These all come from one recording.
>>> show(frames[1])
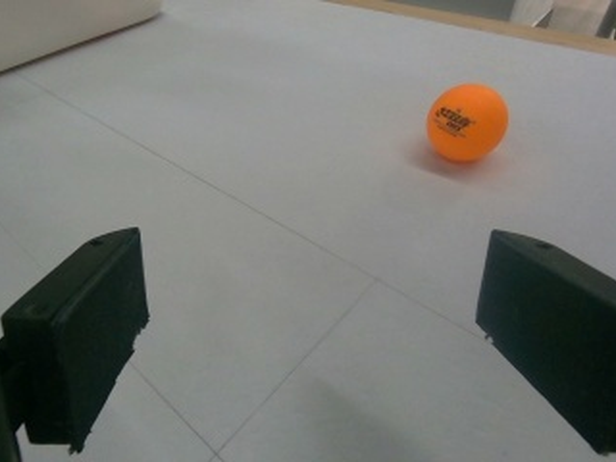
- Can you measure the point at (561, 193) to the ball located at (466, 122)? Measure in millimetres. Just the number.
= 61
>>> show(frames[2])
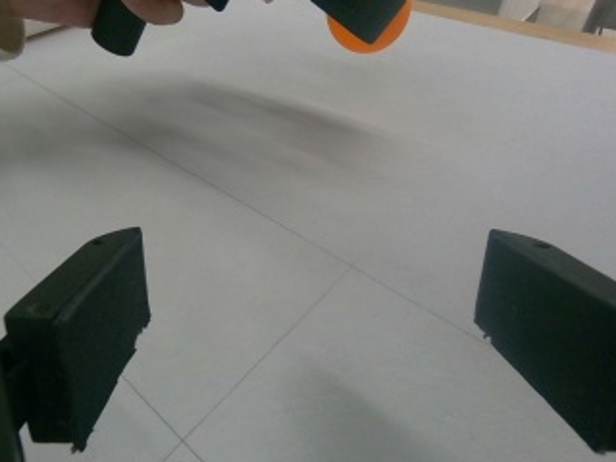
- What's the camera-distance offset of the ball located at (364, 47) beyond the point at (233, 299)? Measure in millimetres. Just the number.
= 35
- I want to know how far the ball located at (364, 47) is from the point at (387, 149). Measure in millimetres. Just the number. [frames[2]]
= 61
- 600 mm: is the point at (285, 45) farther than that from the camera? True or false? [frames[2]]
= false
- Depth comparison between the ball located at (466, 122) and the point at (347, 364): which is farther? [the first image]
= ball located at (466, 122)
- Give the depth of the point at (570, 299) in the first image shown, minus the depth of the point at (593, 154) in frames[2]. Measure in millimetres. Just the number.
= -165
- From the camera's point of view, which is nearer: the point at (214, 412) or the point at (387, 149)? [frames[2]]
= point at (214, 412)
